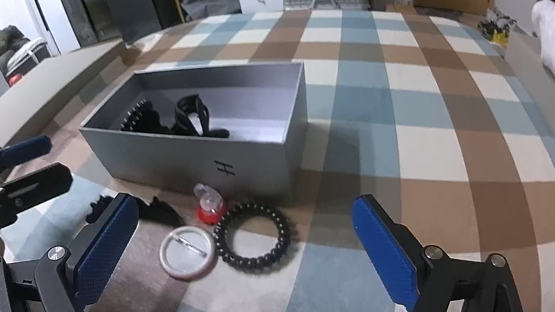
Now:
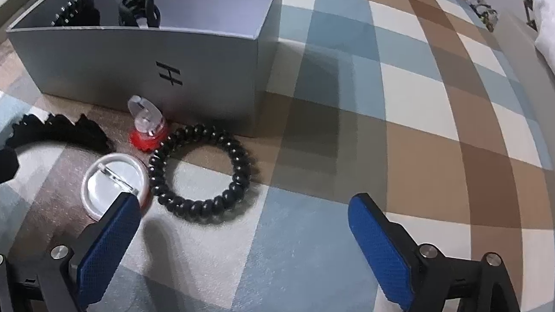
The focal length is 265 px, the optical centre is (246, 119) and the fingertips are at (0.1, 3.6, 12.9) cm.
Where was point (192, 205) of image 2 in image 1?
[248, 261]
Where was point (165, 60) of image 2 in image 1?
[221, 159]
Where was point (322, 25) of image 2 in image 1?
[344, 99]
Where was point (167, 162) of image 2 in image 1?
[227, 231]
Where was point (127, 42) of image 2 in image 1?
[189, 147]
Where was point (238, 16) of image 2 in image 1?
[272, 107]
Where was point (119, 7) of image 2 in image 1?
[175, 110]
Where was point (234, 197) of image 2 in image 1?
[280, 253]
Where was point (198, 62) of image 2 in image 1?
[246, 160]
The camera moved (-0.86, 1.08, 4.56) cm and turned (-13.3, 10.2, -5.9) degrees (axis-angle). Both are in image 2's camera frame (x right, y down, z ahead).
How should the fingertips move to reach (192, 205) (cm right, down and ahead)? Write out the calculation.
Match in image 1: (248, 261)
Lens distortion: too large to triangulate
Estimated depth ~ 11.6 cm
Right of the camera ~ -2.5 cm
Down from the camera ~ 3.9 cm
Offset = (right, down, depth) - fingertips = (-2.5, 3.9, 11.6) - (0.1, 3.6, 12.9) = (-2.6, 0.3, -1.3) cm
Between the fingers? maybe
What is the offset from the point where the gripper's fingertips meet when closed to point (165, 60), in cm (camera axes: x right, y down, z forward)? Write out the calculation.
Match in image 1: (221, 159)
Lens distortion: too large to triangulate
Estimated depth ~ 11.6 cm
Right of the camera ~ -3.7 cm
Down from the camera ~ -2.7 cm
Offset = (right, down, depth) - fingertips = (-3.7, -2.7, 11.6) - (0.1, 3.6, 12.9) = (-3.8, -6.3, -1.3) cm
Between the fingers? no
